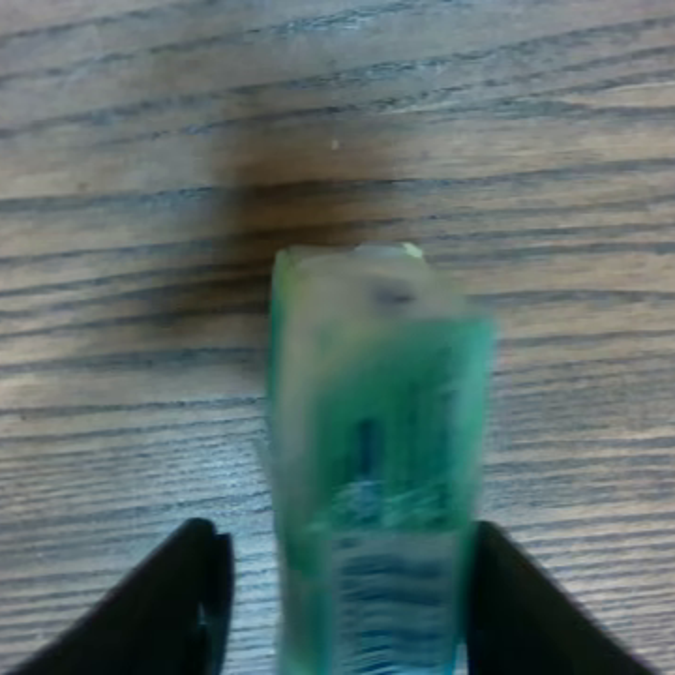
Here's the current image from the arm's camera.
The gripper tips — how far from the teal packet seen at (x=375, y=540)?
approx 2.0 centimeters
